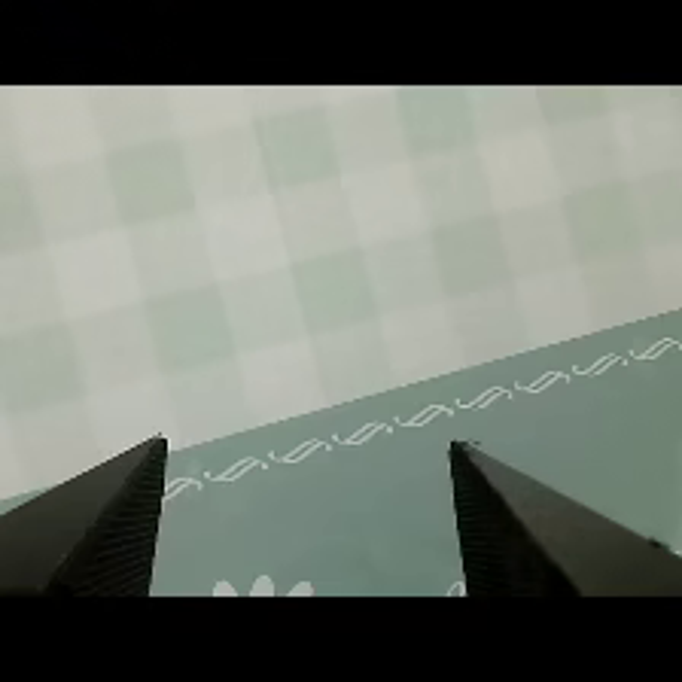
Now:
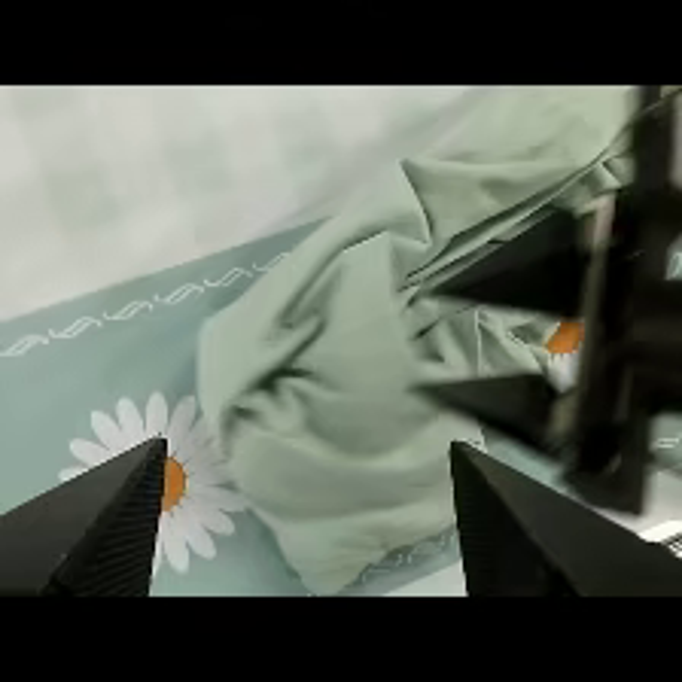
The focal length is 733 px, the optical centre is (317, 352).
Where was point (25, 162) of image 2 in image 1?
[128, 283]
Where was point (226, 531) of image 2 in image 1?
out of view
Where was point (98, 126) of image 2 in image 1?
[219, 241]
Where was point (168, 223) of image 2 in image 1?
[294, 364]
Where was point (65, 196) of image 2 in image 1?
[172, 326]
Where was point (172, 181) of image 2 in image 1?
[301, 311]
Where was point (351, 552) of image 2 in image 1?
out of view
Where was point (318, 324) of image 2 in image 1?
hidden
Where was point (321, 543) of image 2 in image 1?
out of view
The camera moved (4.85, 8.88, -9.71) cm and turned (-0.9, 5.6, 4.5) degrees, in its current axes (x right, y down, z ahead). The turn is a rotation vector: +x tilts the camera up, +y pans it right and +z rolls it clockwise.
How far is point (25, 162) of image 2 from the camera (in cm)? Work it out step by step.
Same point in image 1: (128, 283)
Lens distortion: small
With the camera's turn undone = (128, 283) rotated by (0.9, -5.6, -4.5) degrees = (44, 287)
Disparity in y = 287 - 162 = 125 px
Pixels from centre = 287 - 352 = -65 px
Depth = (focal length * move down - pixels from centre * move ahead) / disparity = (733 * 8.88 - (-65) * (-9.71)) / 125 = (6509.04 - 631.15) / 125 = 5877.89 / 125 = 47.0 cm
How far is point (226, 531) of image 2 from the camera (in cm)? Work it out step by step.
Same point in image 1: out of view, so can't triangulate
Estimated depth ~ 48.3 cm
